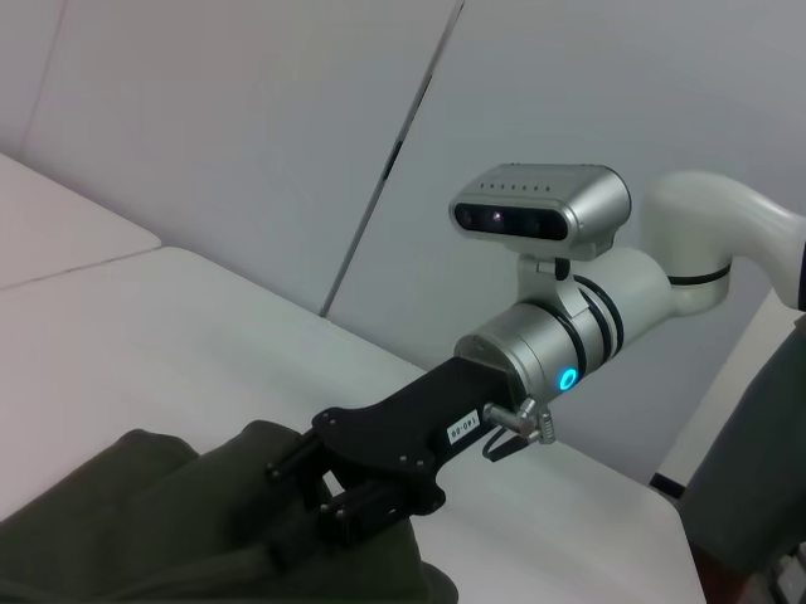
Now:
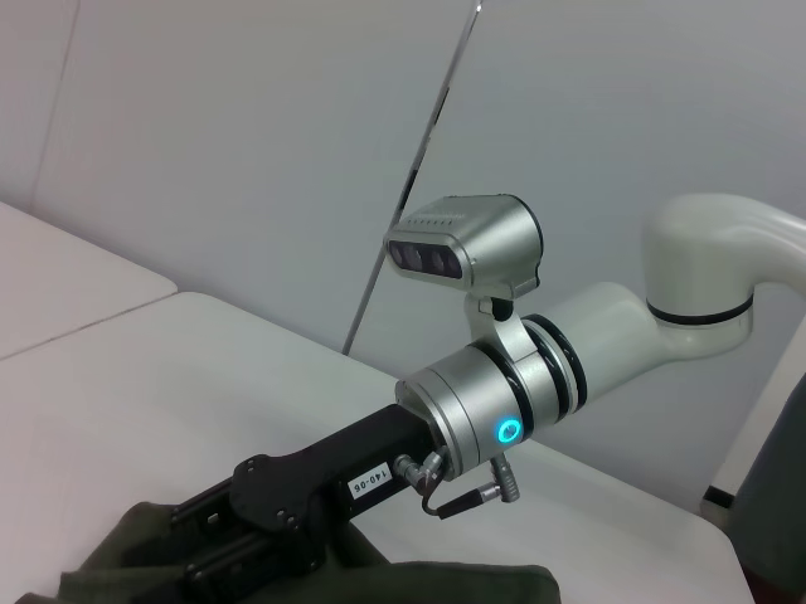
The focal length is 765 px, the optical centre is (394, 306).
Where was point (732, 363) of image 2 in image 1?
[689, 345]
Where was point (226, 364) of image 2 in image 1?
[206, 316]
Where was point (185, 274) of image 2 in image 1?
[166, 229]
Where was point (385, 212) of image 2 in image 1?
[369, 181]
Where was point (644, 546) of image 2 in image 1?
[594, 510]
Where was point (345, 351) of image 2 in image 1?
[323, 315]
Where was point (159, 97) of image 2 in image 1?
[154, 55]
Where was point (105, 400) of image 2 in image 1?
[89, 339]
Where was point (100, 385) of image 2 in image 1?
[85, 325]
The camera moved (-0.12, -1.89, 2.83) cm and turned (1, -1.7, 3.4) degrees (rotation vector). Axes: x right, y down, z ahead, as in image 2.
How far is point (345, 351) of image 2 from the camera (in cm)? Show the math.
In image 1: (323, 315)
Lens distortion: small
Without the rotation = (323, 315) rotated by (-1, 1.7, -3.4) degrees = (347, 332)
Disparity in y = 332 - 351 = -19 px
Pixels from centre = 332 - 306 = 26 px
Depth = (focal length * move down - pixels from centre * move ahead) / disparity = (765 * (-1.89) - 26 * 2.83) / (-19) = (-1445.85 - 73.58) / (-19) = -1519.43 / (-19) = 80.0 cm
